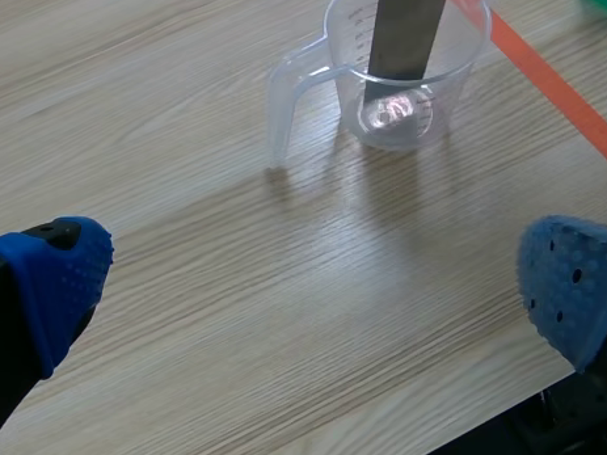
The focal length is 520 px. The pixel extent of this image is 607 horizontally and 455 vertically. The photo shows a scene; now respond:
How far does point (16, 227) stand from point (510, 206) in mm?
335

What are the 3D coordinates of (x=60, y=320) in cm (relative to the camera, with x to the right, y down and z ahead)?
(-4.4, 1.7, 9.1)

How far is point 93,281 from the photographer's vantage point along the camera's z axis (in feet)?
0.33

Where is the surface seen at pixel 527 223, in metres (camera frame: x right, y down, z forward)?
(0.139, -0.003, 0.328)

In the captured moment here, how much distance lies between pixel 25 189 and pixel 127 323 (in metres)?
0.14

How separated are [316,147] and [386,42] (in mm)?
95

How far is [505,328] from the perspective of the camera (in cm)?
30.1

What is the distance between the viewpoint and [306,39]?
408 mm

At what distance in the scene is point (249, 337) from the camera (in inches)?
12.16

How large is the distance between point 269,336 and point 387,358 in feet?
0.23

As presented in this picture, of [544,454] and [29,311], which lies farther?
[544,454]

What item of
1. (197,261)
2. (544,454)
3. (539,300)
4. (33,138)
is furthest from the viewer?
(544,454)

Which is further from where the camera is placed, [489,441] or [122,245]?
[489,441]

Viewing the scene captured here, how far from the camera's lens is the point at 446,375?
293mm

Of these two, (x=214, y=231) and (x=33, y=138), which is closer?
(x=214, y=231)

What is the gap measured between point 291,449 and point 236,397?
41 millimetres

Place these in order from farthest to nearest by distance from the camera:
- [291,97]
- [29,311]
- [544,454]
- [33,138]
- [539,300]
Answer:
[544,454] > [33,138] > [291,97] > [539,300] > [29,311]

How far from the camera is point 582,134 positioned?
0.35m

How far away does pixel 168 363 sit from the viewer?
1.000 ft

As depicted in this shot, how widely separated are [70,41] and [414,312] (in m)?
0.36

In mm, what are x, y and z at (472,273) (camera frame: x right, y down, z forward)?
(101, 28, 316)

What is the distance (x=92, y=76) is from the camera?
0.41 meters

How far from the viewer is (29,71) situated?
1.362 feet
